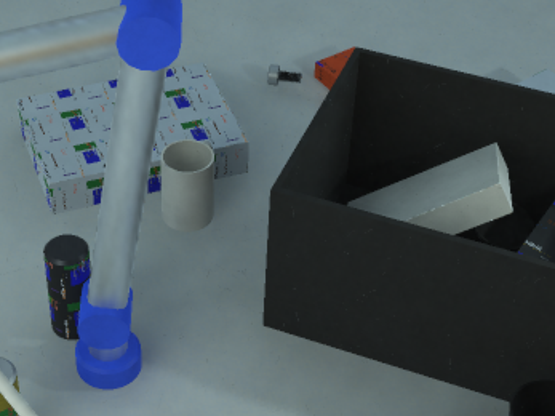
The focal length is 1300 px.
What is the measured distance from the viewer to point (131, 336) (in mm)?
1534

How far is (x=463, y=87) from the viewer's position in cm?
164.3

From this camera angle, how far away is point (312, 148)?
1562mm

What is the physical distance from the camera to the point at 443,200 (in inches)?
59.81

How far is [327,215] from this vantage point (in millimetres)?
1453

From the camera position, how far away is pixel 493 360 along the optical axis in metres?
1.50

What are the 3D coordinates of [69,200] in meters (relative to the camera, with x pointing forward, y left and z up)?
(1.735, 0.278, 0.010)

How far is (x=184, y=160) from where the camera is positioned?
173.2cm

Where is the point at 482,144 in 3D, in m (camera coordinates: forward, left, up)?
(1.687, -0.258, 0.079)

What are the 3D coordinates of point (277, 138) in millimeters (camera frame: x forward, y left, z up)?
(1882, 0, 99)

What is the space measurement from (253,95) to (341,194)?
254mm

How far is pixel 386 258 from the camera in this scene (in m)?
1.46

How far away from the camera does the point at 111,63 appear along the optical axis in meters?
2.00
